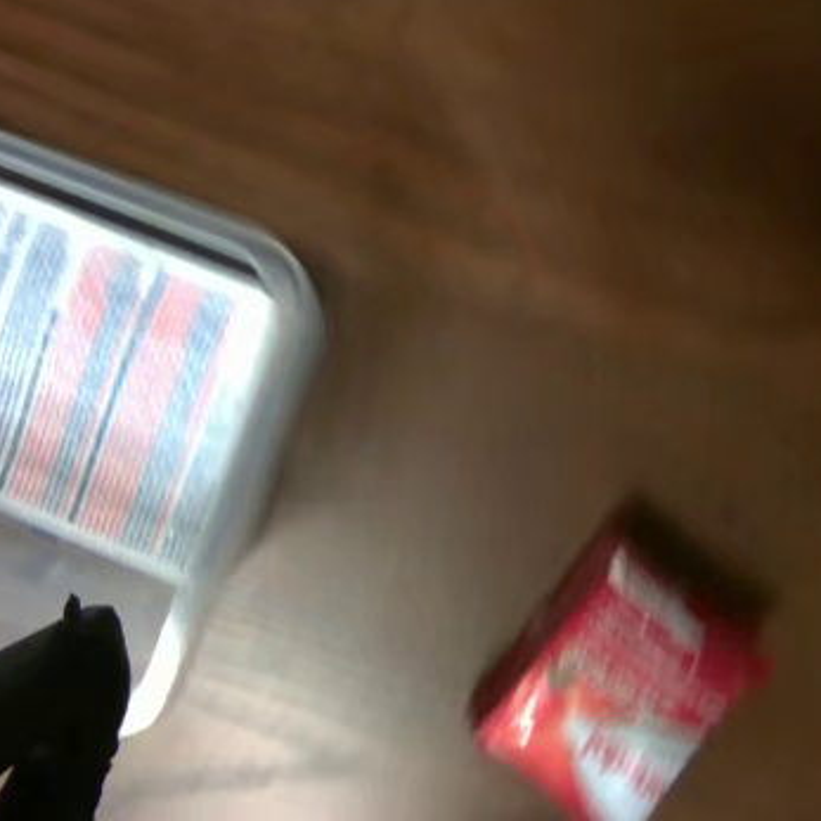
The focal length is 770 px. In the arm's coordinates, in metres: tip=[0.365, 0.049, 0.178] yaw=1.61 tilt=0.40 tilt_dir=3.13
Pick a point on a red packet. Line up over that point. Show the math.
Red packet: pixel (630, 666)
Spot straight below the gripper: (495, 469)
Error right in the image ≈ 0.046 m
Error up in the image ≈ -0.063 m
Image right, in the arm's axes = (cos(yaw), sin(yaw)) = (cos(1.61), sin(1.61)) = (-0.039, 0.999)
Image up, in the arm's axes = (-sin(yaw), cos(yaw)) = (-0.999, -0.039)
Move = error right · image right + error up · image up = 0.046 · (-0.039, 0.999) + (-0.063) · (-0.999, -0.039) = (0.061, 0.048) m
New position = tip + move = (0.365, 0.049) + (0.061, 0.048) = (0.426, 0.097) m
Length of the move = √(0.061² + 0.048²) = 0.078 m
Lined up before the move (within 0.02 m)? 0.078 ≥ 0.02, so no
